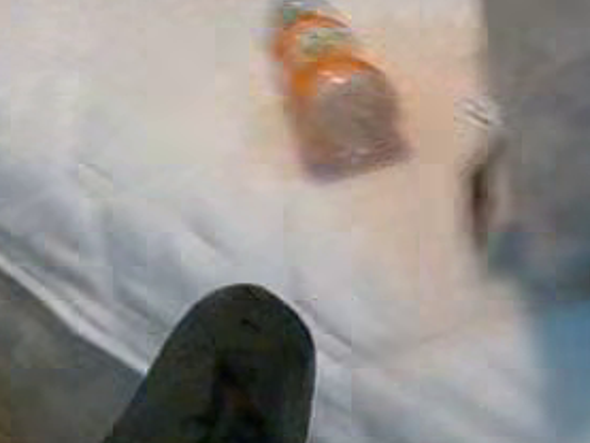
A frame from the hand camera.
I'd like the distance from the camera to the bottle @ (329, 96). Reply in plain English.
It's roughly 44.9 cm from the lens.
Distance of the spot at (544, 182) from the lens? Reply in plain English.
28.5 cm from the camera.
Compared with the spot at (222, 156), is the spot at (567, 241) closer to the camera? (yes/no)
yes
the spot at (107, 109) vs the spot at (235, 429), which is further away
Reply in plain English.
The spot at (107, 109) is further away.
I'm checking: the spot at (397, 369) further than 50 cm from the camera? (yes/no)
no
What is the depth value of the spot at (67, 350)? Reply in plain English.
Roughly 48.4 cm from the viewpoint.
